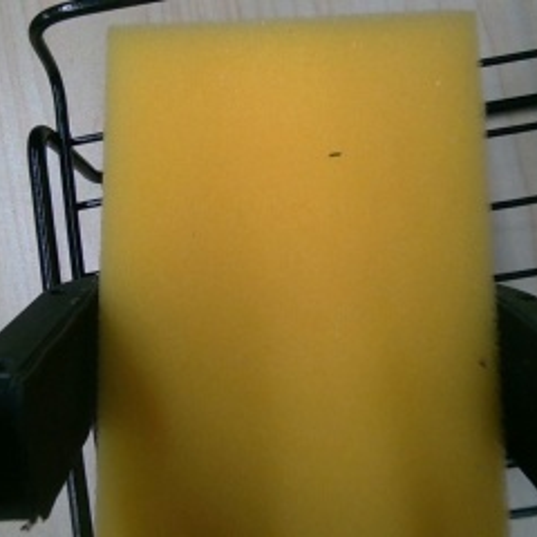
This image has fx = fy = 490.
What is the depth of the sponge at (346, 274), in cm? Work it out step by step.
Actual size ≈ 6.1 cm
Edges: (101, 274), (491, 274)
Apparent size = 491 - 101 = 390 px
Distance = focal length × actual size / apparent size = 490 × 6.1 / 390 = 7.7 cm
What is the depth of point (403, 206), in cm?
7.4
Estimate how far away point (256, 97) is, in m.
0.077
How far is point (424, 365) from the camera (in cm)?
7.2
